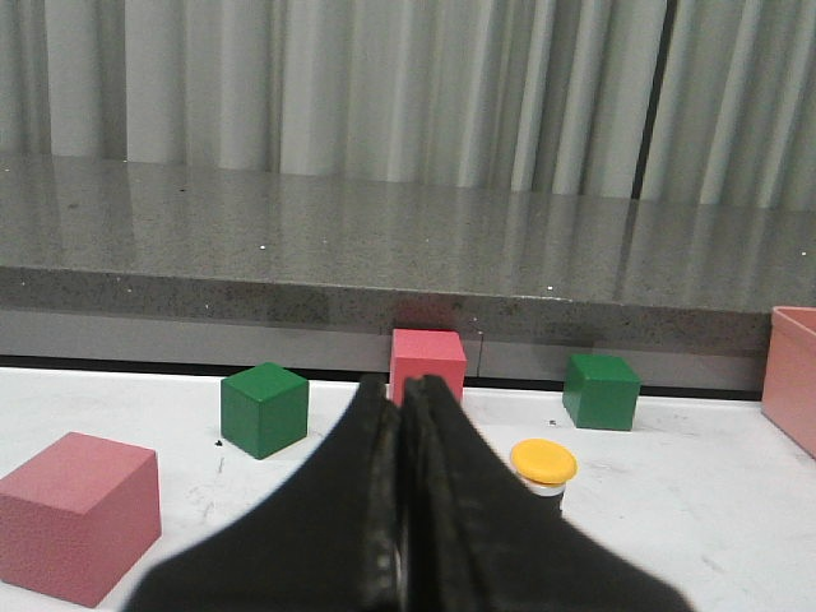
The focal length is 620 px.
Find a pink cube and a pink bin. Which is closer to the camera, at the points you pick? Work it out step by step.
Pink cube: at (80, 522), depth ≈ 31.3 cm
Pink bin: at (788, 394), depth ≈ 54.9 cm
Comparison: 31.3 < 54.9
Closer to the camera: pink cube
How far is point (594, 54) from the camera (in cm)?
112.4
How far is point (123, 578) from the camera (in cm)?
34.9
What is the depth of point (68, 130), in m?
1.115
